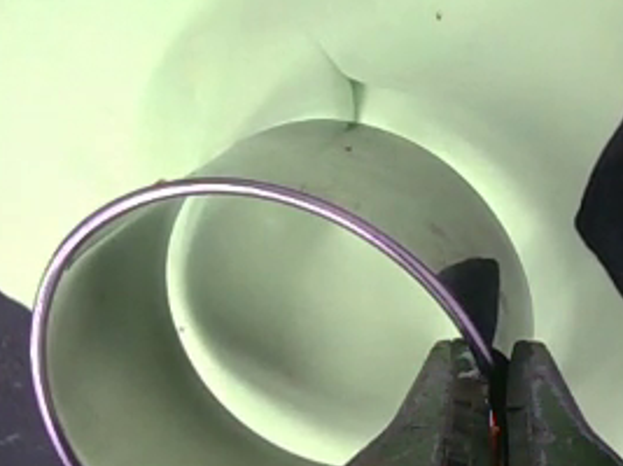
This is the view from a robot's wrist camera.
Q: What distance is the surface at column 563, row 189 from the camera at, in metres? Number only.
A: 0.165
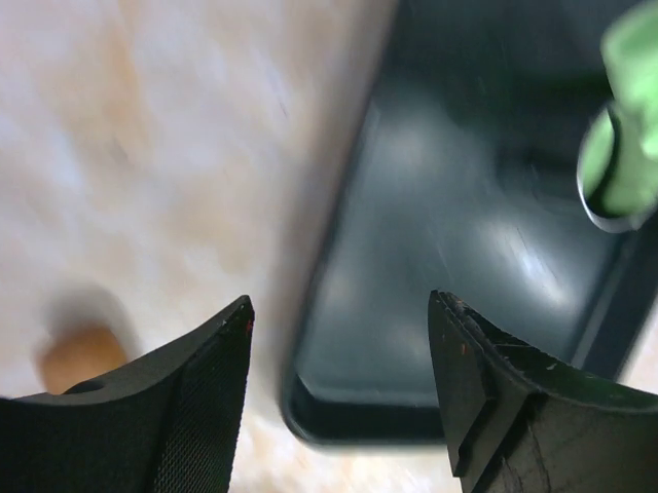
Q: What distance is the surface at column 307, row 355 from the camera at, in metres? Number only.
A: 0.224
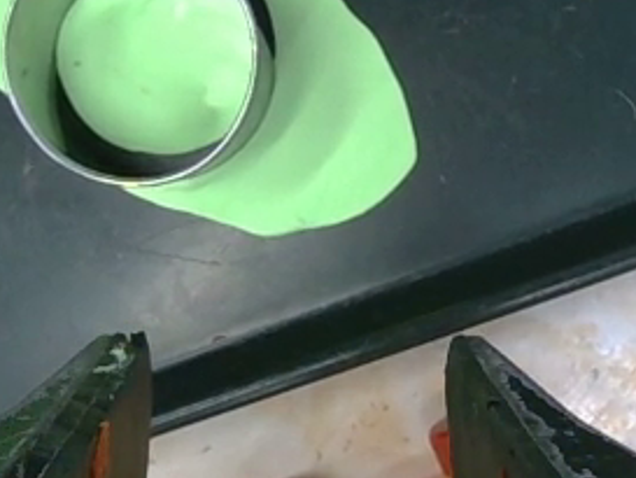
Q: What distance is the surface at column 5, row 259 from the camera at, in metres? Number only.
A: 0.308
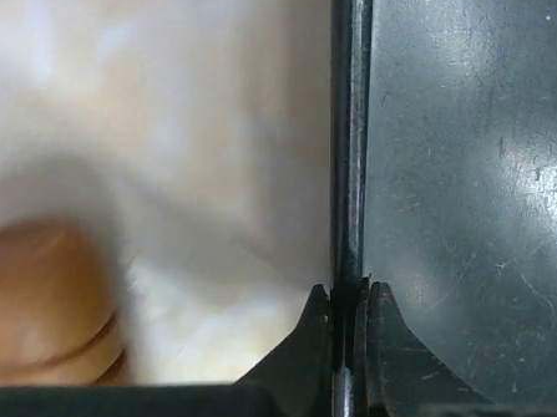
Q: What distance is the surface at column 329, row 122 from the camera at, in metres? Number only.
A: 0.132
